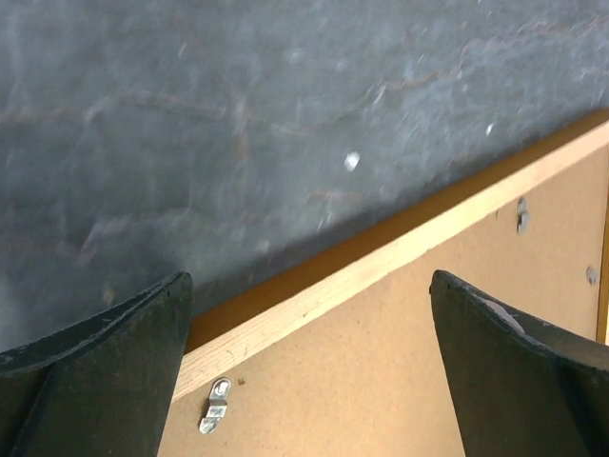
<question>What's the distance from my viewpoint to pixel x=165, y=338?</question>
<answer>approx. 4.8 inches</answer>
<question>Answer this for the image: pixel x=226, y=160 closer to the camera than pixel x=245, y=423? (Y/N)</question>
<answer>Y</answer>
<question>Tell me: pixel x=279, y=337 or pixel x=366, y=294, which is nearer the camera?</question>
<answer>pixel x=279, y=337</answer>
